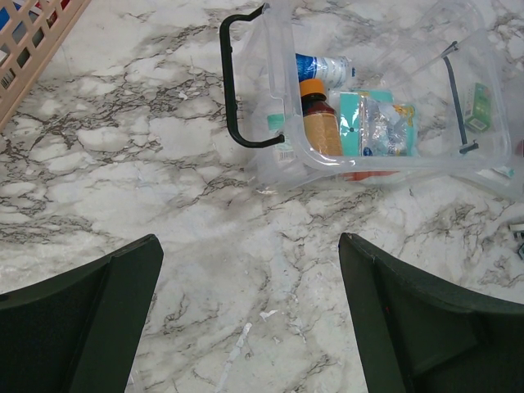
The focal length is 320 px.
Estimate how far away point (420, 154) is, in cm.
40.7
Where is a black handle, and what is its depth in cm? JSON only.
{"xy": [233, 115], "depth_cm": 23.4}
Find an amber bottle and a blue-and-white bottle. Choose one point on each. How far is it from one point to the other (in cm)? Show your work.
Amber bottle: at (319, 122), depth ≈ 30.6 cm
Blue-and-white bottle: at (323, 66), depth ≈ 33.1 cm
Offset in the image plane ≈ 6.5 cm
Depth offset = 33.1 − 30.6 = 2.5 cm
Total distance = √(offset in the image plane² + depth offset²) = √(6.5² + 2.5²) = 7.0 cm
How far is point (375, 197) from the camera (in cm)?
37.0
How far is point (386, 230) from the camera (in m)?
0.37
